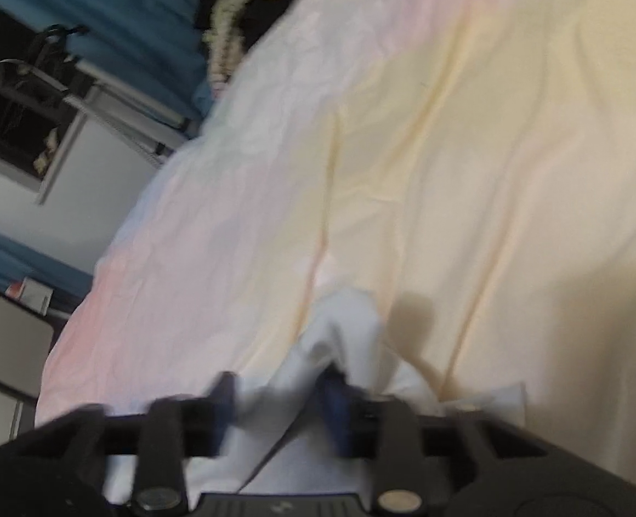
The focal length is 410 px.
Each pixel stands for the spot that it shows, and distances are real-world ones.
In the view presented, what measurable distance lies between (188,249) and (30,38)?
59.82 inches

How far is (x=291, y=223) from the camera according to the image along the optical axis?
0.947 ft

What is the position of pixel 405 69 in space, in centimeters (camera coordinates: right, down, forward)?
(6.6, -13.9, 27.5)

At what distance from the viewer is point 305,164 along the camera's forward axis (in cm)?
31.9

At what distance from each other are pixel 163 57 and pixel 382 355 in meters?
1.447

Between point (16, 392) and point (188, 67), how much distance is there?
1256mm

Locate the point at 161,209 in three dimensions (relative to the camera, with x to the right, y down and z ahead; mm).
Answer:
(-205, -67, 510)

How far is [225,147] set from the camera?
0.459 metres

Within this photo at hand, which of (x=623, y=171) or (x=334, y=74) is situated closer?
(x=623, y=171)

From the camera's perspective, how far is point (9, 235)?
5.089ft

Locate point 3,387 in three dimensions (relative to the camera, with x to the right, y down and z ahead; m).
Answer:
(-0.974, 0.392, 0.944)

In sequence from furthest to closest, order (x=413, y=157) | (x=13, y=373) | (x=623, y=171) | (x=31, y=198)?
1. (x=31, y=198)
2. (x=13, y=373)
3. (x=413, y=157)
4. (x=623, y=171)

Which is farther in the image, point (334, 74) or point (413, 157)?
point (334, 74)

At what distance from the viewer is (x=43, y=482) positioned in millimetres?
49

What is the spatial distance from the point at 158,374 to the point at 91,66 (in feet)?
3.586

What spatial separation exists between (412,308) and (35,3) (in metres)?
1.536

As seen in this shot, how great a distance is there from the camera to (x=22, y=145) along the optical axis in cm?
144.4

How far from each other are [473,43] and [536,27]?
47 millimetres

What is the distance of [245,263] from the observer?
1.014ft

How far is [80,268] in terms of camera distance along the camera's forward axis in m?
1.771

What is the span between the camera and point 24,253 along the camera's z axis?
5.235 feet

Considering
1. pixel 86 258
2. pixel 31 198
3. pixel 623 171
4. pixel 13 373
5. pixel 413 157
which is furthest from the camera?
pixel 86 258

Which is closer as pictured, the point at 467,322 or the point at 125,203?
the point at 467,322
